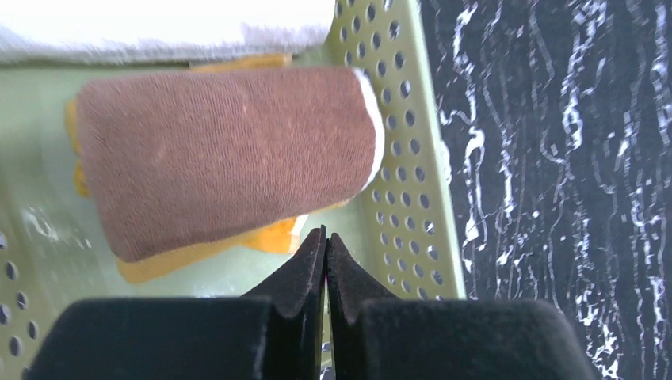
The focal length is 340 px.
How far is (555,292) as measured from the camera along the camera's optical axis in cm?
33.8

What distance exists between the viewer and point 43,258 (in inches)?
6.96

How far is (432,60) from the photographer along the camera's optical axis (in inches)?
10.39

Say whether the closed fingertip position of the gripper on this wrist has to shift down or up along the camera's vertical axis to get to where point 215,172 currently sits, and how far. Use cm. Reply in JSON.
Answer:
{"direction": "up", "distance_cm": 2.8}

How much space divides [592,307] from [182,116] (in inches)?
17.19

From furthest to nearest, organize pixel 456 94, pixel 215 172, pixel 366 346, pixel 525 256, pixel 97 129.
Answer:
pixel 525 256, pixel 456 94, pixel 215 172, pixel 97 129, pixel 366 346

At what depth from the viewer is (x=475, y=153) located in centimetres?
28.6

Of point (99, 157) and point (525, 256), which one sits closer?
point (99, 157)

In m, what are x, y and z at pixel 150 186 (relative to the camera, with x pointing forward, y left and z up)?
(0.134, 0.070, 0.003)

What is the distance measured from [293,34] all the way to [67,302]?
7.29 inches

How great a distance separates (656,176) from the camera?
0.393 meters

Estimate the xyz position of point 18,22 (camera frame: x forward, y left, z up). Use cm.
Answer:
(12.7, 11.6, 6.4)

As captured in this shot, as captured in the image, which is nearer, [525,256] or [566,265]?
[525,256]

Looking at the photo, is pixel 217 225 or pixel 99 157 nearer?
pixel 99 157

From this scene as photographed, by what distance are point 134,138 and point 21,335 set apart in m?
0.136

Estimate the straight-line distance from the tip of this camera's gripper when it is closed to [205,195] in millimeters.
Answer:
54

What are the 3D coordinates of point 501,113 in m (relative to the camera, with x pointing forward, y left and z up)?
(0.295, -0.148, 0.069)

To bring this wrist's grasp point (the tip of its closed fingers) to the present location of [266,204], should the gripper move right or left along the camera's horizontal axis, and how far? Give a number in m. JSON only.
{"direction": "left", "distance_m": 0.027}

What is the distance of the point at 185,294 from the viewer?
204mm

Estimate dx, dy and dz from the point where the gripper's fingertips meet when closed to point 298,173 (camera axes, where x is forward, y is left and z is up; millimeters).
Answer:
(13, 13, 28)

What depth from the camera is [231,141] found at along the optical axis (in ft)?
0.479

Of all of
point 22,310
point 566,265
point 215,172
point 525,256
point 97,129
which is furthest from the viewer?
point 566,265

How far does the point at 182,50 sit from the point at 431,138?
122mm

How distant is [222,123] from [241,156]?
0.016 meters

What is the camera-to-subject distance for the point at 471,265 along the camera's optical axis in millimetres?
293

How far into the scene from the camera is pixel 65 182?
0.585ft

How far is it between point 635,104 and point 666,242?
0.586 ft
